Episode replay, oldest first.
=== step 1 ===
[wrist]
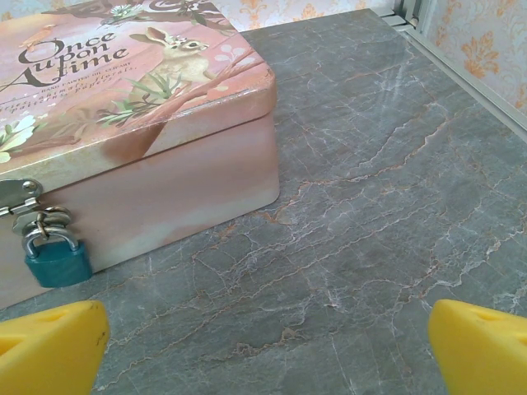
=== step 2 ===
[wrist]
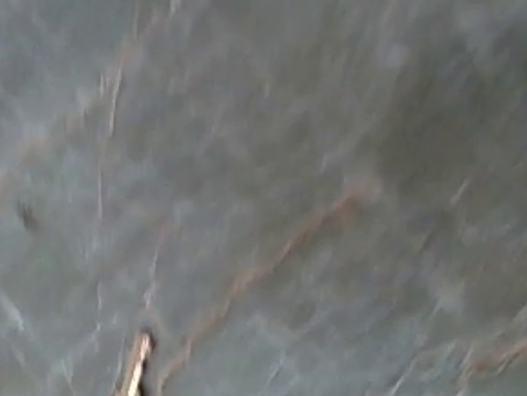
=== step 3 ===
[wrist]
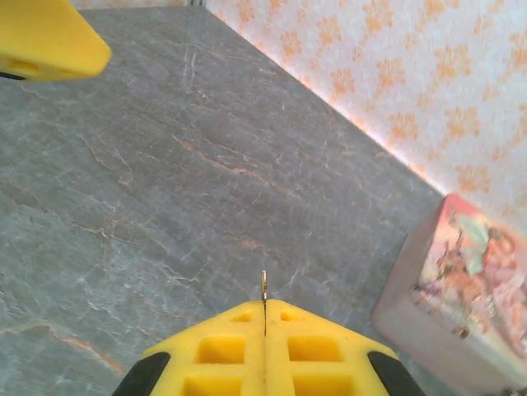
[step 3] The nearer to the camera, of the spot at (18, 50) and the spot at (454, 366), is the spot at (18, 50).
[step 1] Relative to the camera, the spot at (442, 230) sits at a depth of 0.19 meters.
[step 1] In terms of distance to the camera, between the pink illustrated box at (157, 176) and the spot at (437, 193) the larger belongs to the spot at (437, 193).
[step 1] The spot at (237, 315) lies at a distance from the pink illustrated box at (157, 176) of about 0.08 meters.
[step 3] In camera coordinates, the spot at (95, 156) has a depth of 0.38 meters.
